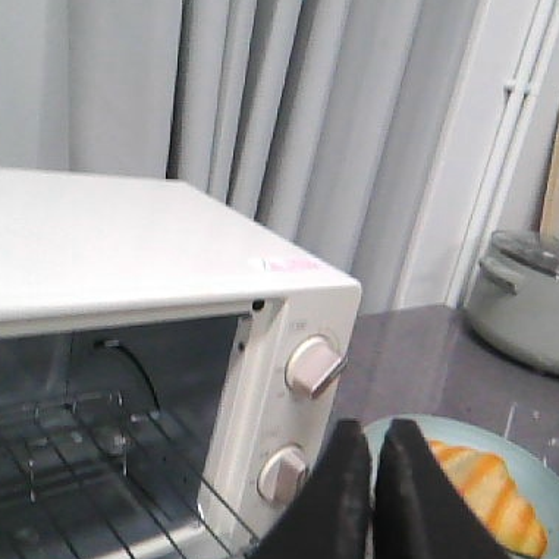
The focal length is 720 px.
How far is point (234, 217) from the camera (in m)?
0.506
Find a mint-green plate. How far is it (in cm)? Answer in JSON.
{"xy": [555, 502], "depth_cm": 64.0}
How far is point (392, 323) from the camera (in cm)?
96.8
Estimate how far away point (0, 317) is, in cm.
28.8
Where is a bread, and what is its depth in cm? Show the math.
Location: (480, 476)
Edges: (459, 447), (538, 556)
Size in pixels = √((538 − 459)² + (556 − 447)²) = 135 px
Physical size ≈ 10.4 cm
Depth = focal length × physical size / size in pixels = 720 × 10.4 / 135 = 55.5 cm
